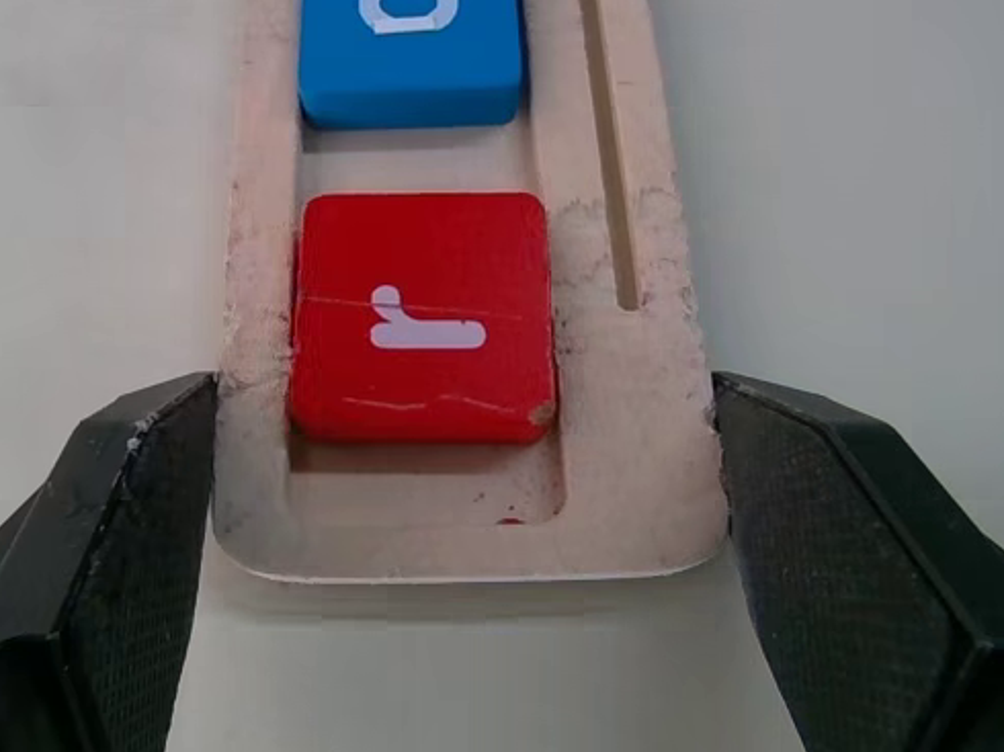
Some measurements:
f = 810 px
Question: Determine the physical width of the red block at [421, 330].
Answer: ~3.1 centimetres

